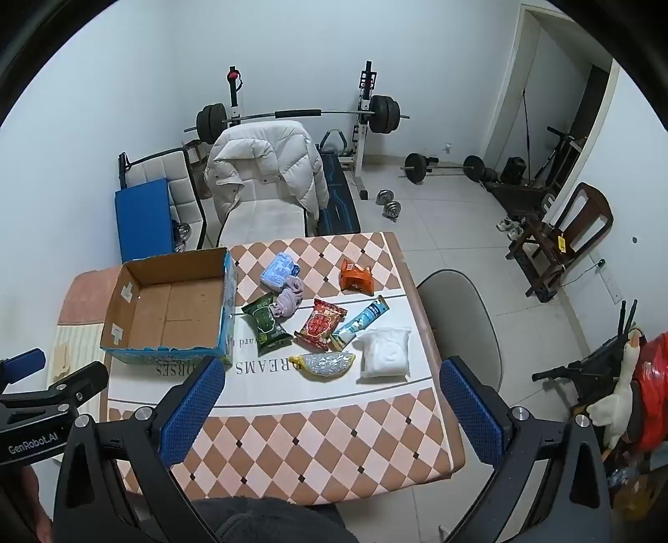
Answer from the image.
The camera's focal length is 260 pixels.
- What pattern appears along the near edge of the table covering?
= It has a diamond checkered pattern in brown, pink and cream tones.
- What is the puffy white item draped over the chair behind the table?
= A padded winter jacket.
- Tell me if the white bag located at [386, 353] is nearer to the camera than 40 inches.
= Yes.
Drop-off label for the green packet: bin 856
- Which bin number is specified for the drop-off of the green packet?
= The green packet is to be placed in bin 856.
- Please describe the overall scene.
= The photo shows a white-walled room with a tiled floor, where a table holds an open cardboard box and several small packaged items. Exercise equipment, including barbells and dumbbells, stands towards the back of the room. Black gripper jaws with blue pads are visible in the foreground.
